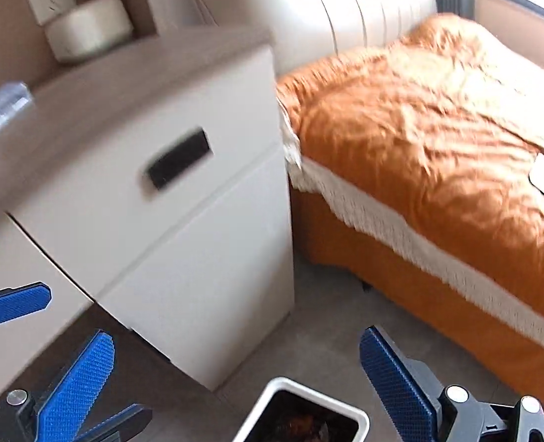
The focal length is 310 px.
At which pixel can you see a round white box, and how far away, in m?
[87,28], 0.328 m

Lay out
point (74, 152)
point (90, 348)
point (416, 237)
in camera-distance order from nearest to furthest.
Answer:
1. point (90, 348)
2. point (74, 152)
3. point (416, 237)

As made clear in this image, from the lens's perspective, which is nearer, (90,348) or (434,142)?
(90,348)

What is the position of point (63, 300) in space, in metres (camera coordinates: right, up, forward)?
(-0.207, -0.077, 0.246)

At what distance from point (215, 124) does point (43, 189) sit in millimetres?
189

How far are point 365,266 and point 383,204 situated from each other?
0.233 meters

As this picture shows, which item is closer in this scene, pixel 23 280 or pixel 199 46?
pixel 23 280

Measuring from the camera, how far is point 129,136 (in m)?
0.239

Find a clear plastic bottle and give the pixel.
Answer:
[4, 102]

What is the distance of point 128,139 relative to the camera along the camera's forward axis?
0.785ft

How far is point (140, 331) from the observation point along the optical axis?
1.185 ft

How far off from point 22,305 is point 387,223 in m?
0.591

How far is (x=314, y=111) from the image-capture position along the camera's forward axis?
0.650 m

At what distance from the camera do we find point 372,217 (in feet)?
1.962

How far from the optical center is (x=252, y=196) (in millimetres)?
431

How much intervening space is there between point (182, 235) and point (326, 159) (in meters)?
0.369

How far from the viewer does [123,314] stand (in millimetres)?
324

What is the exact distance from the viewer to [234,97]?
12.51 inches

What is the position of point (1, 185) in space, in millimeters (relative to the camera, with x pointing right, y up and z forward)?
(-191, 32, 154)
